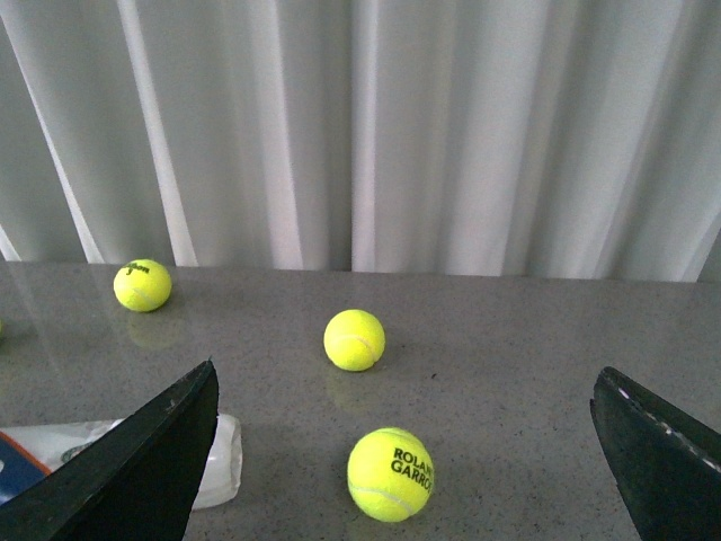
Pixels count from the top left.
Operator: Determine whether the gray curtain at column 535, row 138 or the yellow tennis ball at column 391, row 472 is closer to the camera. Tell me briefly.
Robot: The yellow tennis ball.
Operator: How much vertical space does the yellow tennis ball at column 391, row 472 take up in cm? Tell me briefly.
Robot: I'd say 6.6 centimetres.
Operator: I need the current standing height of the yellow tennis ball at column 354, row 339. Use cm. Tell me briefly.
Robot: It stands 6.4 centimetres high.
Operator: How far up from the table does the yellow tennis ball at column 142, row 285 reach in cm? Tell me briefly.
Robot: Its top is 6.3 centimetres up.
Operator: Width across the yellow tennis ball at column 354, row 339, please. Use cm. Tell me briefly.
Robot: Best guess: 6.7 centimetres.
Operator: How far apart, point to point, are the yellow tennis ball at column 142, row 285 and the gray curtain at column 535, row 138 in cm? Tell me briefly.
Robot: My estimate is 56.5 centimetres.
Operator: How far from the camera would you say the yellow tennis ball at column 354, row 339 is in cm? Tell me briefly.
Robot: It's about 48.0 centimetres away.
